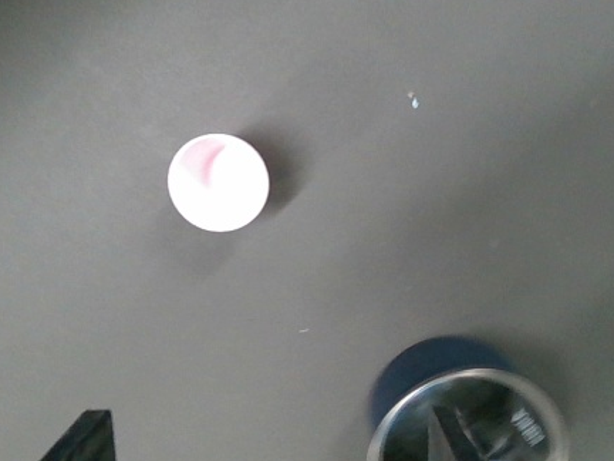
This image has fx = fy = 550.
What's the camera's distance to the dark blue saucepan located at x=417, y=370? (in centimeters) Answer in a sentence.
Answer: The distance from the camera to the dark blue saucepan located at x=417, y=370 is 49.3 cm.
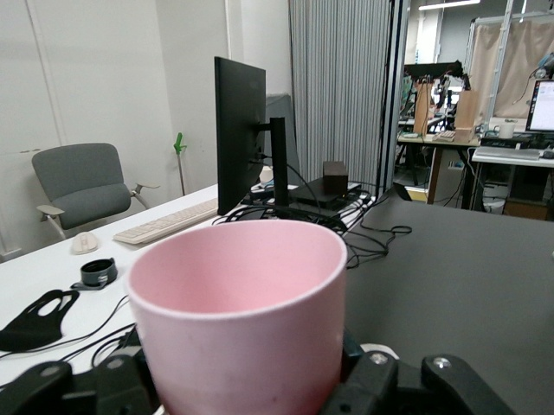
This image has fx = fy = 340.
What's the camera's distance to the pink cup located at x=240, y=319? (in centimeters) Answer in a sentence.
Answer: The distance from the camera to the pink cup located at x=240, y=319 is 8.0 cm.
